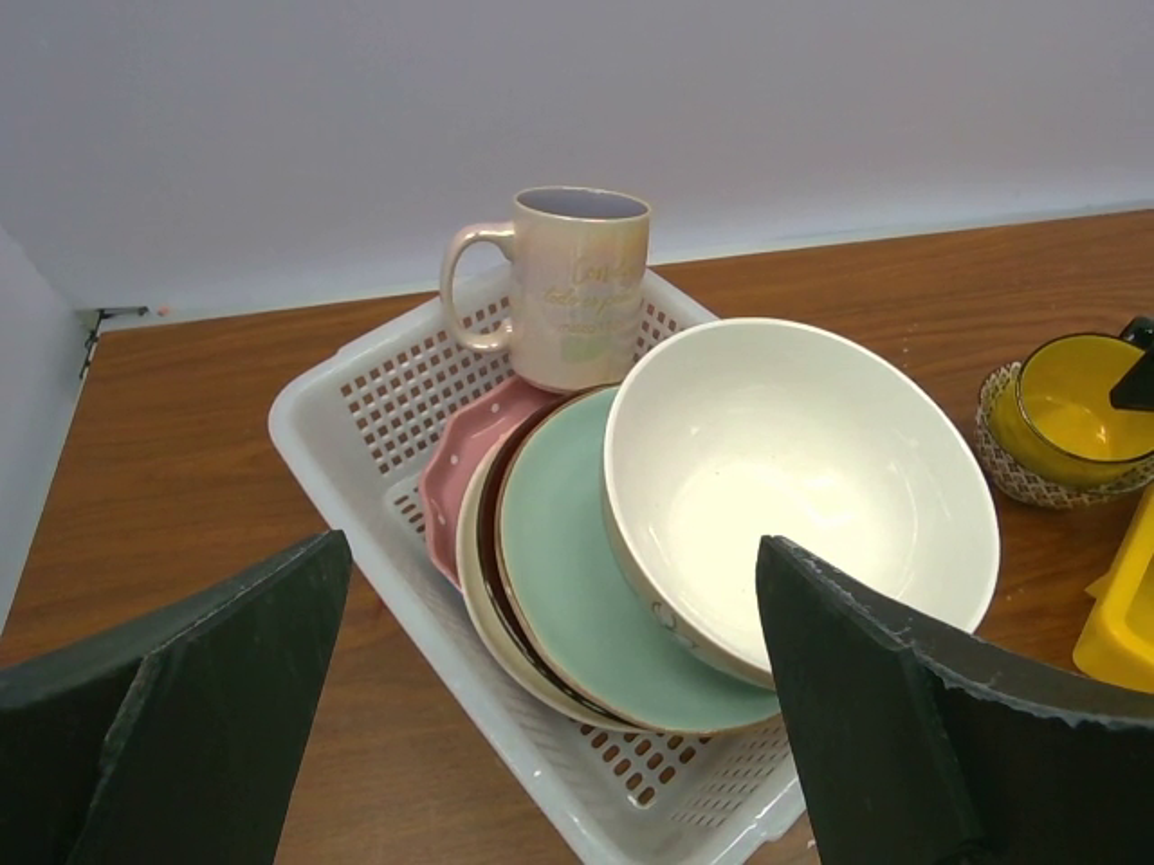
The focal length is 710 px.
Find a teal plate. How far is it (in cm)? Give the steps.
Position in the image: (586, 622)
Edge pixels: (531, 434), (686, 732)
Apparent size = √((686 − 531)² + (732 − 434)²) = 336 px
Actual size ≈ 16.8 cm
Distance = focal length × actual size / apparent size = 710 × 16.8 / 336 = 35.5 cm
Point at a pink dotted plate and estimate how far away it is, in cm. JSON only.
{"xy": [482, 424], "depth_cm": 47.1}
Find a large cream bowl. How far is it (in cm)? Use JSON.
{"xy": [754, 427], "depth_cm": 37.8}
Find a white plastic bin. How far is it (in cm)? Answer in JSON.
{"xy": [354, 427], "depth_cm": 45.1}
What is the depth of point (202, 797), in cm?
9.2
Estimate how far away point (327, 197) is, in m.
0.577
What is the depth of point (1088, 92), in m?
0.638
